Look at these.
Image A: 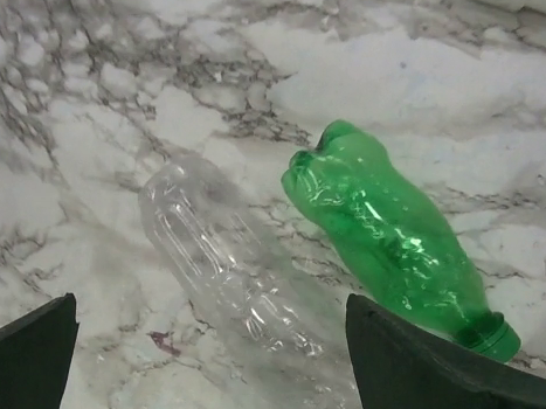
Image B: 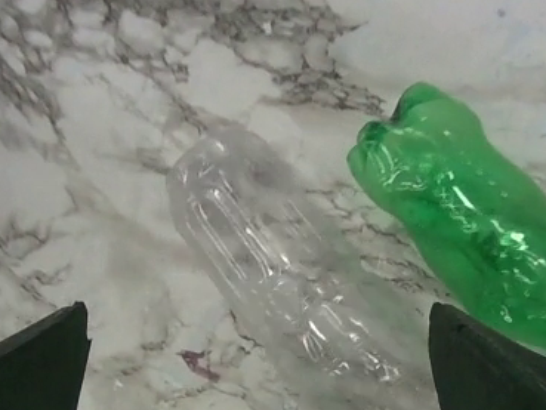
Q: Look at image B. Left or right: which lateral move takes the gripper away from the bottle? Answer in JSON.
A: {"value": "left"}
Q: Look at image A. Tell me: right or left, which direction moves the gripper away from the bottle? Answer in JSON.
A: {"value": "left"}
